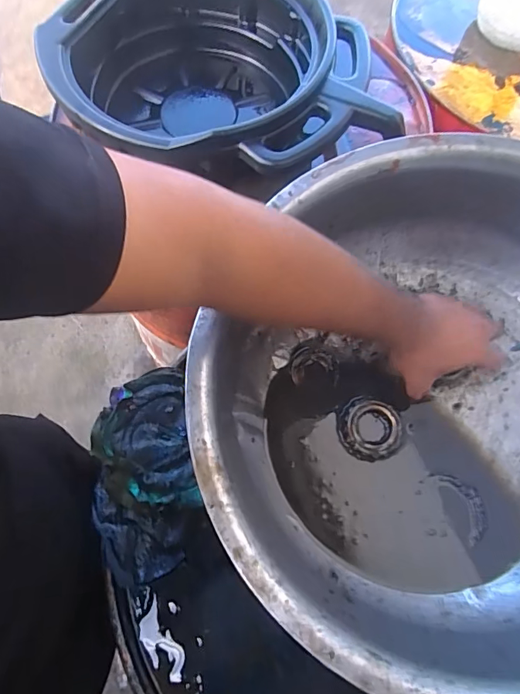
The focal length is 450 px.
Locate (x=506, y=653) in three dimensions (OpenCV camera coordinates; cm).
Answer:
(21.3, 26.5, 40.4)

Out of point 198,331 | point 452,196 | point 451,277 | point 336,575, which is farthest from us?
point 451,277

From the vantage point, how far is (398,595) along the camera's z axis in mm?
470

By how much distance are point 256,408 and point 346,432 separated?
10.6 cm

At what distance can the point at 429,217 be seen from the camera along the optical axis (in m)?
0.556

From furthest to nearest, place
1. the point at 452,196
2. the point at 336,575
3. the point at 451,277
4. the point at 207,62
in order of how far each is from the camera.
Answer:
the point at 207,62 → the point at 451,277 → the point at 452,196 → the point at 336,575

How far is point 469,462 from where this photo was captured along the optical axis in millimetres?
535

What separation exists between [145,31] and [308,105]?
358mm

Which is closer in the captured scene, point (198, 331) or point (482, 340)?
point (198, 331)

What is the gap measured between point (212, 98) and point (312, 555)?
690 mm

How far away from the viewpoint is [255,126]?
527mm

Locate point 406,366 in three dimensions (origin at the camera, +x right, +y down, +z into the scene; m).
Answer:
(0.154, 0.021, 0.484)

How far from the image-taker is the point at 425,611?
0.458m

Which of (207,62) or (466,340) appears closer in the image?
(466,340)

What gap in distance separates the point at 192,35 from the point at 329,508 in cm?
76.4

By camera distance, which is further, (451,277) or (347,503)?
(451,277)

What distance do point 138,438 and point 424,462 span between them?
1.055 ft

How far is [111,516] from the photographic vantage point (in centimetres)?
45.6

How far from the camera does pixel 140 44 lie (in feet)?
2.393

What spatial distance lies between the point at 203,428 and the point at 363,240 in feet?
1.053

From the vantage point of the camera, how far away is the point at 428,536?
494mm

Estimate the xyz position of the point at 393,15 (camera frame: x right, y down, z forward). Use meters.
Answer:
(0.254, -0.632, 0.865)

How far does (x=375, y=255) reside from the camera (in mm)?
584
